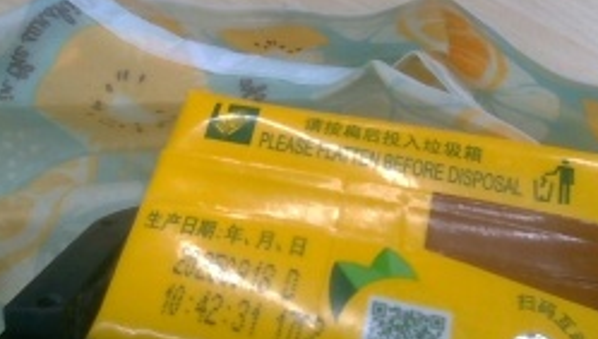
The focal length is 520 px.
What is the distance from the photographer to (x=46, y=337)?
0.062 metres

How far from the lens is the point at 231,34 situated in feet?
0.771

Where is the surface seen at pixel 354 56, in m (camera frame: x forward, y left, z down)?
(0.224, -0.023, -0.047)

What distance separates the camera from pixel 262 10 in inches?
9.56

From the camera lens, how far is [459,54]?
0.221 meters

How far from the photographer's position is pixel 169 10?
0.805 feet

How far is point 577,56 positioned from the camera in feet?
0.722

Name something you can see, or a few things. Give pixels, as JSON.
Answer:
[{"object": "yellow tissue pack", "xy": [368, 272]}]

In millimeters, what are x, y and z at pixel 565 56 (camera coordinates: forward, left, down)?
(220, -112, -47)

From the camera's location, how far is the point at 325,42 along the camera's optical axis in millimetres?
230

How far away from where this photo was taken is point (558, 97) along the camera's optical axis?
208 millimetres
